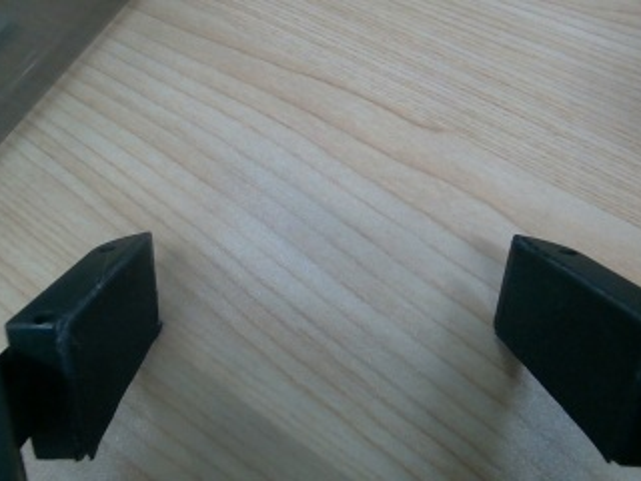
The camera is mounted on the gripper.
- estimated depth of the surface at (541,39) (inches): 6.1
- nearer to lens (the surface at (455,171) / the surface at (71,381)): surface at (71,381)
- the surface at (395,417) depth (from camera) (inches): 3.7
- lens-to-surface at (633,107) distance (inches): 5.6
